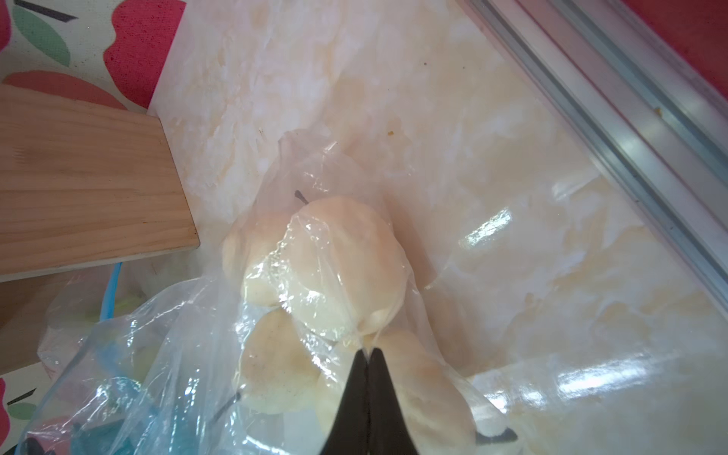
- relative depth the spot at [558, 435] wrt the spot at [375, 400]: 7 cm.
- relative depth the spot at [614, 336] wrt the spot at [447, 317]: -4 cm.
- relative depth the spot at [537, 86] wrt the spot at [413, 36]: -3 cm.
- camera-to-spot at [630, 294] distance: 12 cm.
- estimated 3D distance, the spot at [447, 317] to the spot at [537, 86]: 14 cm.
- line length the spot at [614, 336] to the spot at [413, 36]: 20 cm.
